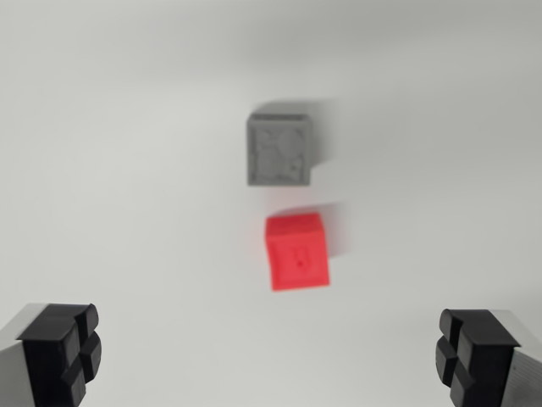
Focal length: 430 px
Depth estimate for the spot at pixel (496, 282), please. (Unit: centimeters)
Its depth is about 44.3 cm.
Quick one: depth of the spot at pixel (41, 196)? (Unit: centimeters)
The camera is 42.1 cm from the spot at pixel (41, 196).
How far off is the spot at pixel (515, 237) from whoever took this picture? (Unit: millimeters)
It's roughly 429 mm from the lens.
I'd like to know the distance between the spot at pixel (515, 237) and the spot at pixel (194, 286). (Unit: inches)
Best guess: 12.9 in.
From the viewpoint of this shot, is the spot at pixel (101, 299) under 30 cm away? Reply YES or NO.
NO.
